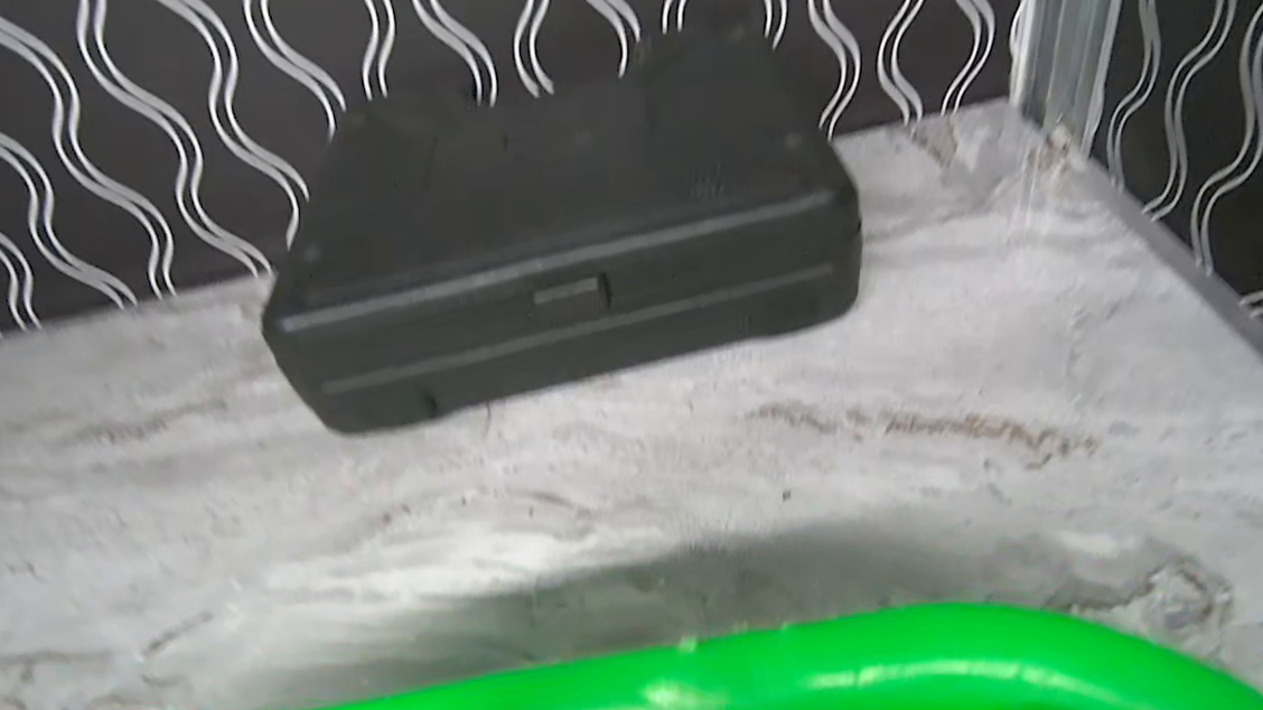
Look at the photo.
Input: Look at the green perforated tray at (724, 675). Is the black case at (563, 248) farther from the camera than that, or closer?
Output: farther
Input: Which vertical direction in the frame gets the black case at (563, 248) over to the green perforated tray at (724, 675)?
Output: down
